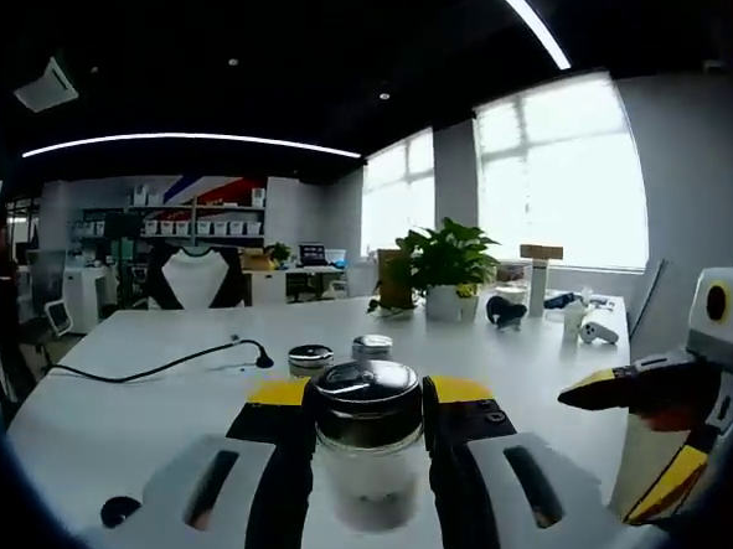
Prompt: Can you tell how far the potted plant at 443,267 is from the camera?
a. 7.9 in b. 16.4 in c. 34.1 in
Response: c

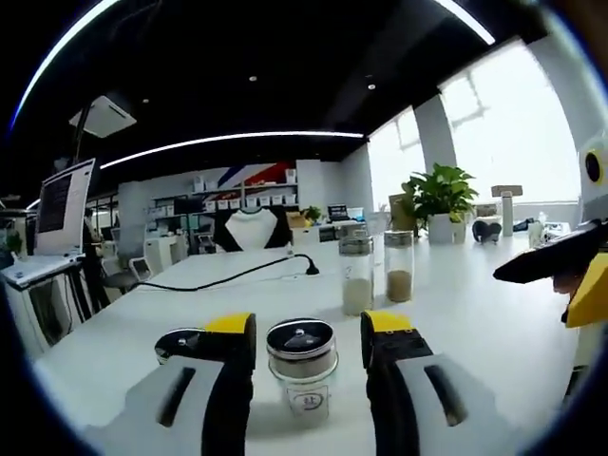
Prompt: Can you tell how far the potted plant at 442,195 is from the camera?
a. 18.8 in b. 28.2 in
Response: b

